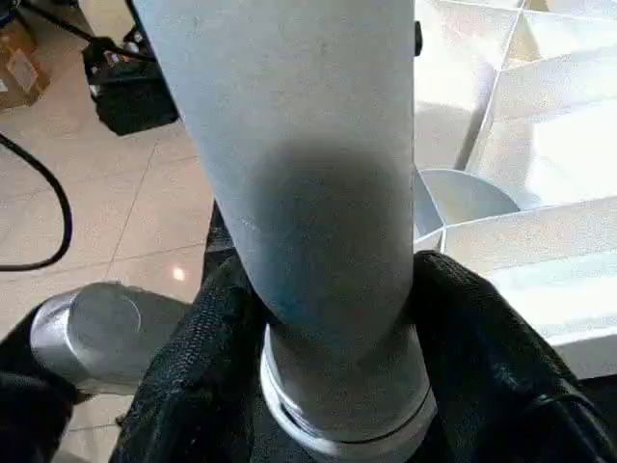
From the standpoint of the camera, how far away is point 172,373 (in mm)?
66

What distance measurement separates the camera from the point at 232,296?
0.081 m

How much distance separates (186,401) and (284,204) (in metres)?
0.036

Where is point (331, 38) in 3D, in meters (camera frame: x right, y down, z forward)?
(0.003, -0.026, 0.050)

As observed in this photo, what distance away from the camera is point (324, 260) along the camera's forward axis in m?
0.071

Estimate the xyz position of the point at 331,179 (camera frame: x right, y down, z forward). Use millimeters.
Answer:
(4, -9, 62)

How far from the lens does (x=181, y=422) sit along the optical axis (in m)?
0.060

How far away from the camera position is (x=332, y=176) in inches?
2.40

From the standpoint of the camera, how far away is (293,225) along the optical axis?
0.218 feet

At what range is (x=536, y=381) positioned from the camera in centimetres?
6.0

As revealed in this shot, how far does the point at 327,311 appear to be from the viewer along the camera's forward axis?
0.079 meters

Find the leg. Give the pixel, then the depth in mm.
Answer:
[289, 146], 58 mm
